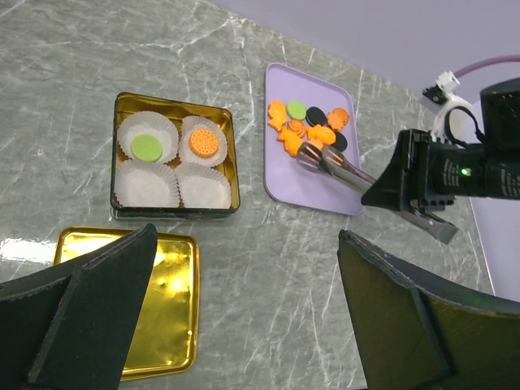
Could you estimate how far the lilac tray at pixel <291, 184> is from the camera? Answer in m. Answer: 0.576 m.
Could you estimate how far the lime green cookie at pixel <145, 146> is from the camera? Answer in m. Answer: 0.464 m.
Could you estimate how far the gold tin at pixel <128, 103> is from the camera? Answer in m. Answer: 0.448 m.
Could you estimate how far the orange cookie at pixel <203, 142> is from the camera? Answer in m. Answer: 0.507 m.
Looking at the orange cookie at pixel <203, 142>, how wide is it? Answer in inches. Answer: 1.9 in.
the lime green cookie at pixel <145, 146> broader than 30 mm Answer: Yes.
